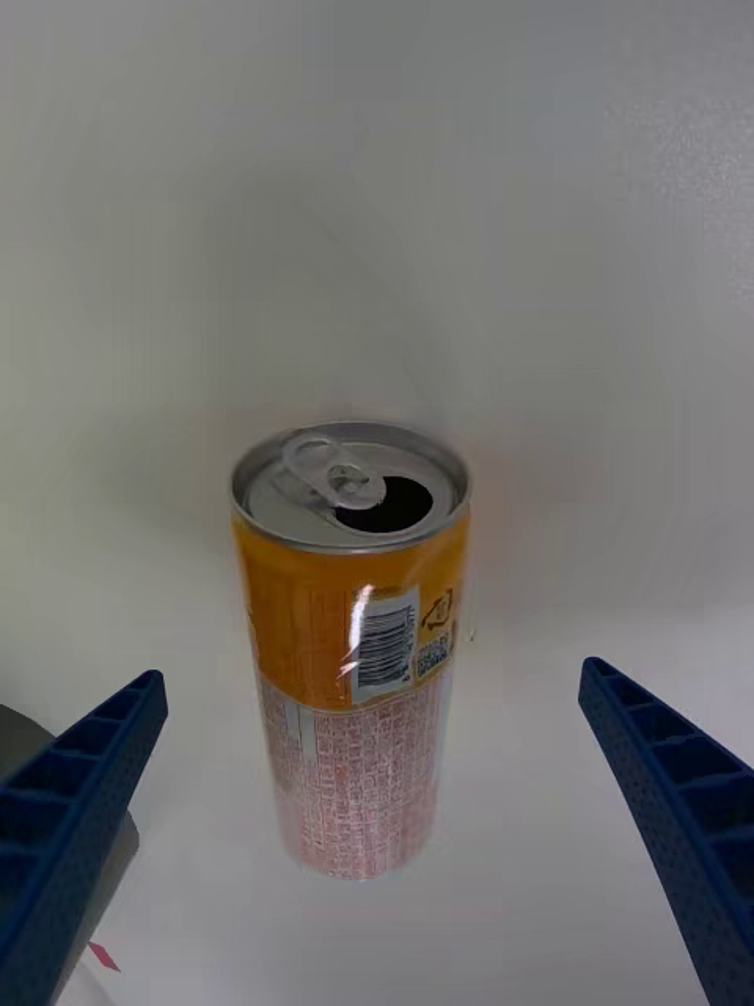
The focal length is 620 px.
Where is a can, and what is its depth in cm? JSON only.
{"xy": [352, 571], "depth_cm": 11.6}
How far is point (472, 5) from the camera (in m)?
0.105
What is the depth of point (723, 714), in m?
0.167
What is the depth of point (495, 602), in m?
0.173
